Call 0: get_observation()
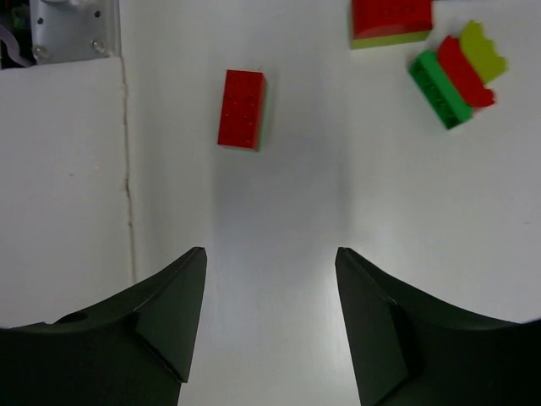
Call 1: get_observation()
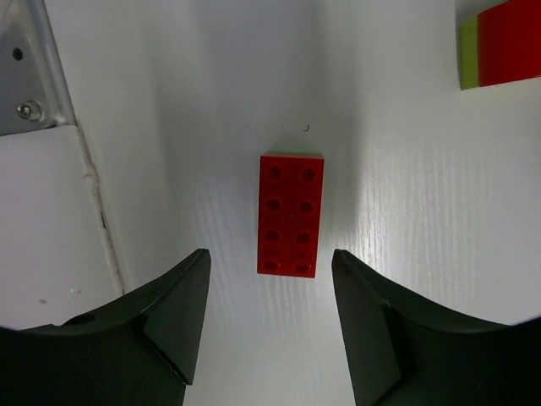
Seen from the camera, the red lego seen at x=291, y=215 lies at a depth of 17 centimeters.
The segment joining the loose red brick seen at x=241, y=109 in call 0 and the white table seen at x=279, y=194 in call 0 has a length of 8 centimeters.
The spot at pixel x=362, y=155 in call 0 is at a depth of 29 centimeters.
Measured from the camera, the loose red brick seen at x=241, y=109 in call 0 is 28 centimeters away.
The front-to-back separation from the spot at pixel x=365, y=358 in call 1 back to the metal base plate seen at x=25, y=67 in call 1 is 8 centimeters.
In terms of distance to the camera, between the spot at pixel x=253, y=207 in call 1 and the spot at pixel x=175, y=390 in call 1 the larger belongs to the spot at pixel x=253, y=207 in call 1.
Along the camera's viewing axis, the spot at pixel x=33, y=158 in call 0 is 33 centimeters out.
